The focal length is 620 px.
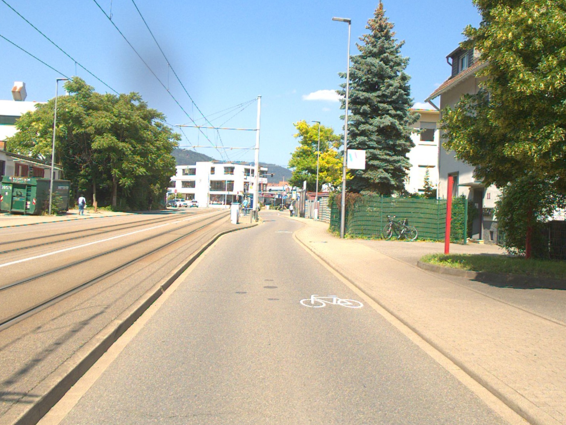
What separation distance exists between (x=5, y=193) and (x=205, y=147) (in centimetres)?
1695

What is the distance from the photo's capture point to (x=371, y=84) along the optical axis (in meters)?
35.5

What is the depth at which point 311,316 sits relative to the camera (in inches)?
344

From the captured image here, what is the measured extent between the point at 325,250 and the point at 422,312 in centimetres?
1163

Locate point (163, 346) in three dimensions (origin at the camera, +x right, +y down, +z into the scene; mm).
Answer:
(-1293, 1378, 6738)

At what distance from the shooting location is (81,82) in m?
64.4

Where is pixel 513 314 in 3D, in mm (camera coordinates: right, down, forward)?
(3173, 1329, 8686)

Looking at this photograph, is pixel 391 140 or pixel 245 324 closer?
pixel 245 324

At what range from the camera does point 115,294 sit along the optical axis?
30.2 feet

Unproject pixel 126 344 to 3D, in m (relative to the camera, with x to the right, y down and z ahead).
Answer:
(-1.71, 1.37, 6.76)

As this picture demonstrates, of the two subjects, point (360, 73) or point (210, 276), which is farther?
point (360, 73)

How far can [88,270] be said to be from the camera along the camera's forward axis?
12.2 m

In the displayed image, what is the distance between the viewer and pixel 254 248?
70.7ft

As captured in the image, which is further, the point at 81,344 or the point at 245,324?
the point at 245,324

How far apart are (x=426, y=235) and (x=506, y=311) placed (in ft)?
62.6

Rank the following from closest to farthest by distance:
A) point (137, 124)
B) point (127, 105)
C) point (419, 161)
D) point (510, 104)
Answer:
point (510, 104) → point (419, 161) → point (137, 124) → point (127, 105)

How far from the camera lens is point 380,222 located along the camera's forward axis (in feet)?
91.0

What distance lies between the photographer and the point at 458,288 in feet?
37.1

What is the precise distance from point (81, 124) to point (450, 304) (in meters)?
58.5

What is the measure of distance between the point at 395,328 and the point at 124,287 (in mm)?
4558

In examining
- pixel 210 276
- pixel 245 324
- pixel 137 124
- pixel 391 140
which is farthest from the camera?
pixel 137 124

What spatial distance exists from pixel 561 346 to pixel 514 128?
6228 mm

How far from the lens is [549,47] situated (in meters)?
10.2
